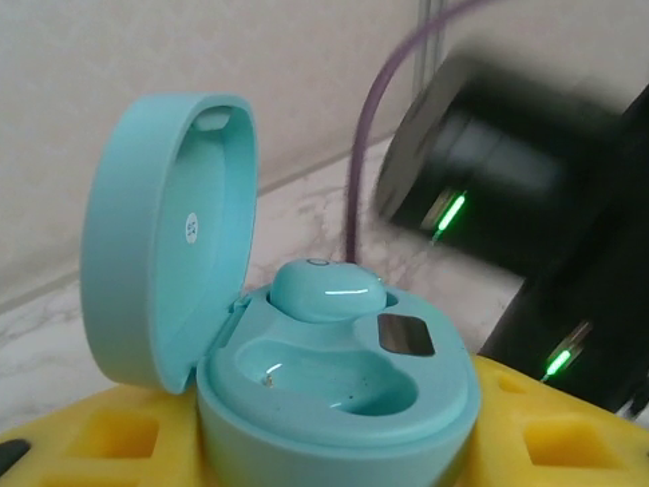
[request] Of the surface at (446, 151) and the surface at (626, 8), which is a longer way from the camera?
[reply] the surface at (626, 8)
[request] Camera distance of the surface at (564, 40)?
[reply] 72.8 centimetres
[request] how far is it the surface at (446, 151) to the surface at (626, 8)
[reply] 66.4 centimetres
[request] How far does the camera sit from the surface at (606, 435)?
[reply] 6.3 centimetres
